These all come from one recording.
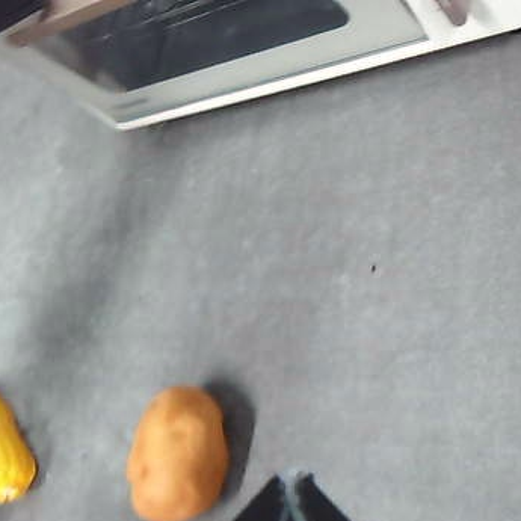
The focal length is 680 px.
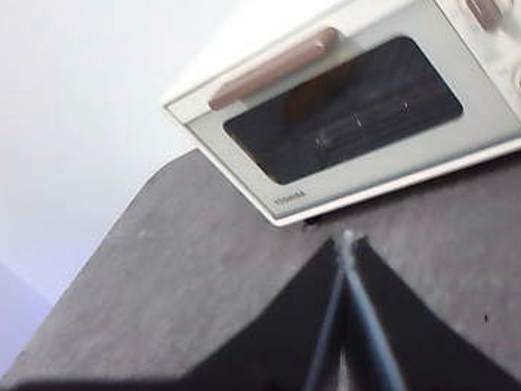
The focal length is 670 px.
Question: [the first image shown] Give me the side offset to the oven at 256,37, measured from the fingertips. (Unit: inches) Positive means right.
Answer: -1.0

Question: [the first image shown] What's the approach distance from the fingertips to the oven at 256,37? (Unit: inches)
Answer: 15.5

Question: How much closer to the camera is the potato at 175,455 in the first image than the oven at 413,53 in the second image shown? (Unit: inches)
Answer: 2.8

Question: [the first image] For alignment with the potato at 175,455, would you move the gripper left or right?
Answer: left

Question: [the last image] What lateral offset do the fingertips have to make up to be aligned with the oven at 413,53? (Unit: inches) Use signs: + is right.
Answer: 1.9

